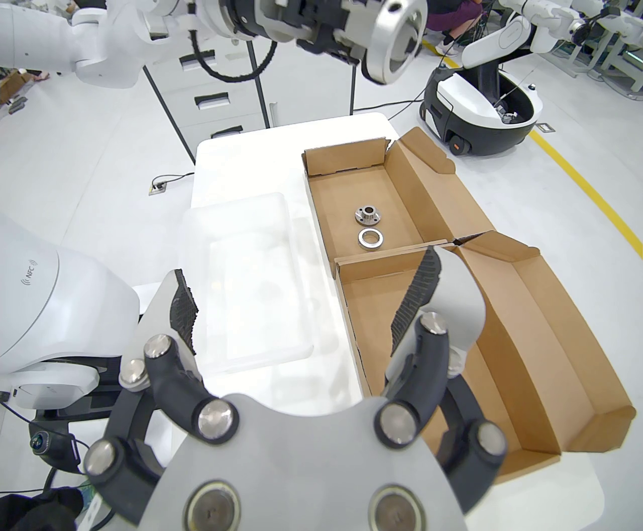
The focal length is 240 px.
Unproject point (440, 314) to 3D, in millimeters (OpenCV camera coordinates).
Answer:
(44, 20, 80)

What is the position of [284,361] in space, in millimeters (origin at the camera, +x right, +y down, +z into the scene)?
(-42, 174, 400)

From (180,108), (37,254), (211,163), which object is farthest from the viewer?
(180,108)

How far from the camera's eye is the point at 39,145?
6.718 ft

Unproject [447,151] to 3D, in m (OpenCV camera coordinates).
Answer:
(0.963, -0.733, 1.639)

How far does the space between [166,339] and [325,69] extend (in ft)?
3.534

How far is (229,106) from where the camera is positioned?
940 millimetres

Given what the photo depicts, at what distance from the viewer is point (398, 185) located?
1.884 ft

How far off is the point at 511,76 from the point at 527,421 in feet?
7.094

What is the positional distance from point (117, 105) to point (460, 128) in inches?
120.40

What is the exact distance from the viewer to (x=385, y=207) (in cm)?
55.3

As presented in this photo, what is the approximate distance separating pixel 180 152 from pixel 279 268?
1.812m

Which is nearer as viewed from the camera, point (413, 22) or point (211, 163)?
point (413, 22)

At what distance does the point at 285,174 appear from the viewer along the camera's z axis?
2.086 ft

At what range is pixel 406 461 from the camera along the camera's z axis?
52 millimetres

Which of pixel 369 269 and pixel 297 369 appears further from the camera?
pixel 369 269

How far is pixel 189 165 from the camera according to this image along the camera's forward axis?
5.710ft

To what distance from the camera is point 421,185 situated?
1.651ft

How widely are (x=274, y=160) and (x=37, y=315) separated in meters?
0.569

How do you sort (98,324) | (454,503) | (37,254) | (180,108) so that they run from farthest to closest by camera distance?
(180,108) > (98,324) > (37,254) > (454,503)

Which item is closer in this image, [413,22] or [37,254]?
[413,22]

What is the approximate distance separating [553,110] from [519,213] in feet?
4.564

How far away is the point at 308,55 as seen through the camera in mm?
830
